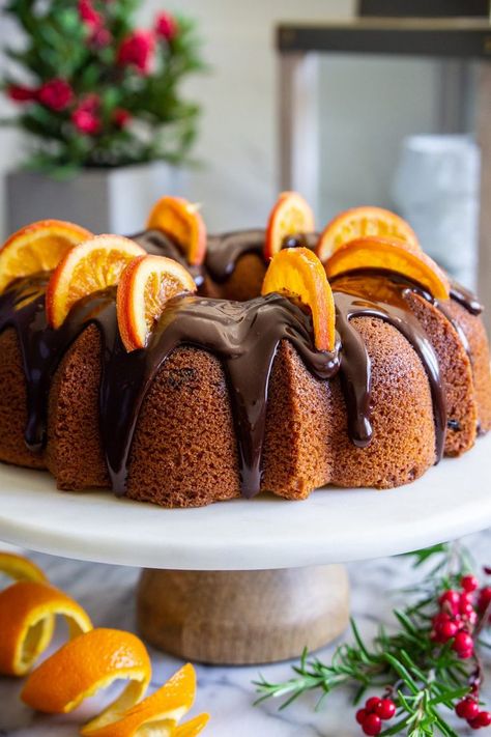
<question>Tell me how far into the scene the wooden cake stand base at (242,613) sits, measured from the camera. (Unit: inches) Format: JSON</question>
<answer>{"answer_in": 29.4}</answer>
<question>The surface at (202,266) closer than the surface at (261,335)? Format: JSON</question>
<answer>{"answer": false}</answer>
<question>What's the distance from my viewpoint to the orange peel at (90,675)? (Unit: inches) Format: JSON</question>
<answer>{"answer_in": 27.0}</answer>
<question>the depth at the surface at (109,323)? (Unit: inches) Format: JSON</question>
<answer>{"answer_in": 27.4}</answer>
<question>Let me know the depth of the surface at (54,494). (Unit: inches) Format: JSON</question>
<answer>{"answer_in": 27.2}</answer>
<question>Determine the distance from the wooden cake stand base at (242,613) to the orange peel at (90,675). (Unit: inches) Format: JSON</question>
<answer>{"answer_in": 3.5}</answer>
